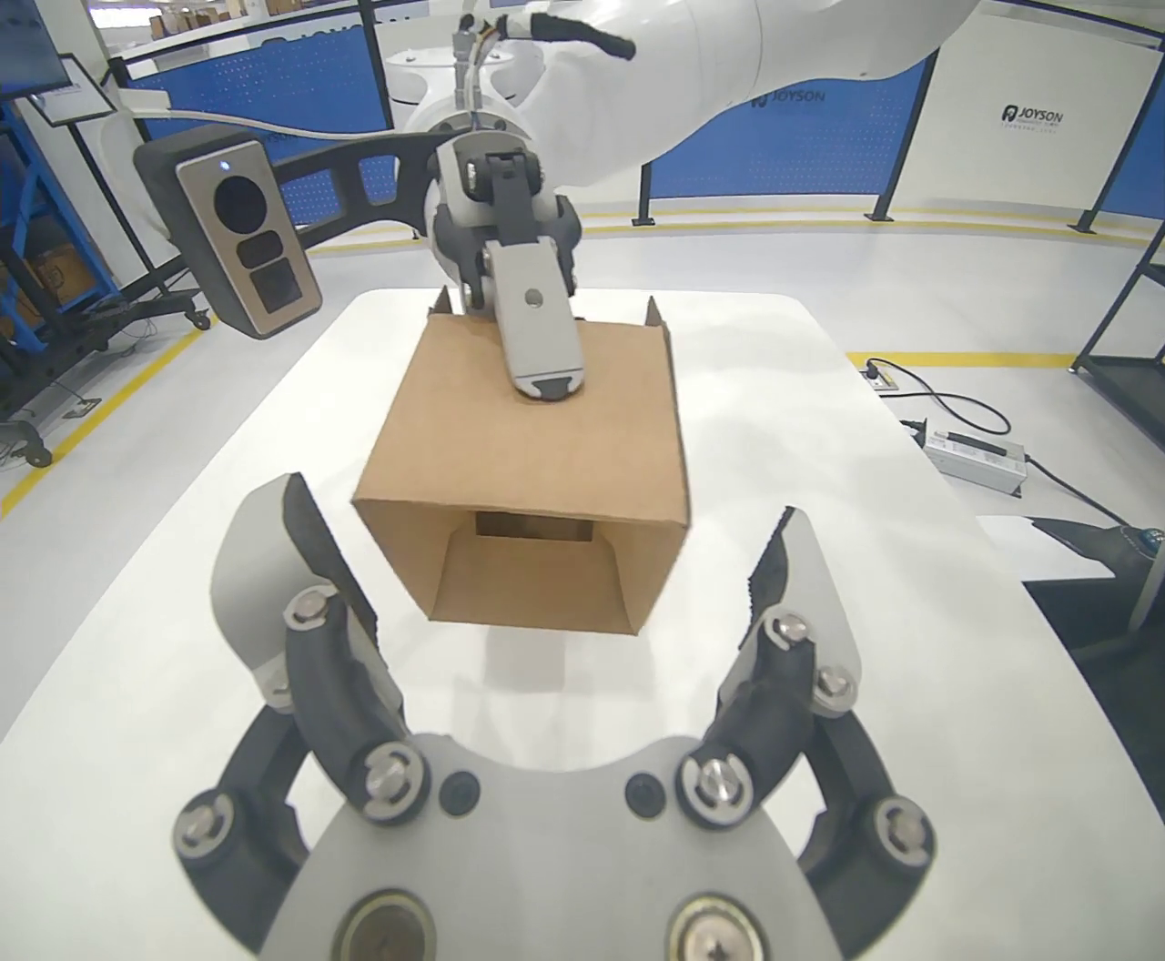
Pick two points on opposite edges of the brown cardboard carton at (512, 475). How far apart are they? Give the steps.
Actual size ≈ 7.9 cm
Endpoints: (358, 484), (686, 466)
Size in the image = √((686 - 358)² + (484 - 466)²) = 328 px
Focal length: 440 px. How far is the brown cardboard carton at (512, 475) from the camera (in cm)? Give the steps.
Distance from the camera = focal length × actual size / size in the image = 440 × 7.9 / 328 = 10.6 cm
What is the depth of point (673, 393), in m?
0.124
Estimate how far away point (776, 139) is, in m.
2.412
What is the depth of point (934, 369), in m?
1.476
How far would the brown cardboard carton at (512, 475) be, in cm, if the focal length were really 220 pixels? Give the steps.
Distance from the camera = focal length × actual size / size in the image = 220 × 7.9 / 328 = 5.3 cm
